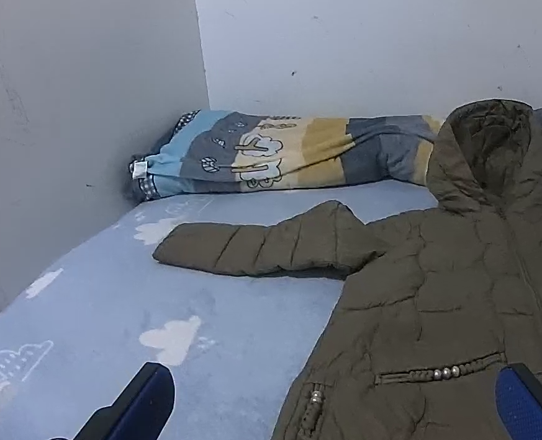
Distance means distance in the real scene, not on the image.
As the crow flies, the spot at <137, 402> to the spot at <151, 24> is 1279 mm.
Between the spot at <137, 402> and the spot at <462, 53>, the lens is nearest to the spot at <137, 402>.
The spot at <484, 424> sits 261 mm from the camera.
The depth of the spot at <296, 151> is 933 mm.
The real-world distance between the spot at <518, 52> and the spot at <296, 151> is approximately 840 mm.
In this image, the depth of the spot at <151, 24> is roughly 1099 mm.
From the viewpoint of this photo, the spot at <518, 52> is 990 mm away.
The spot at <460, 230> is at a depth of 580 mm.
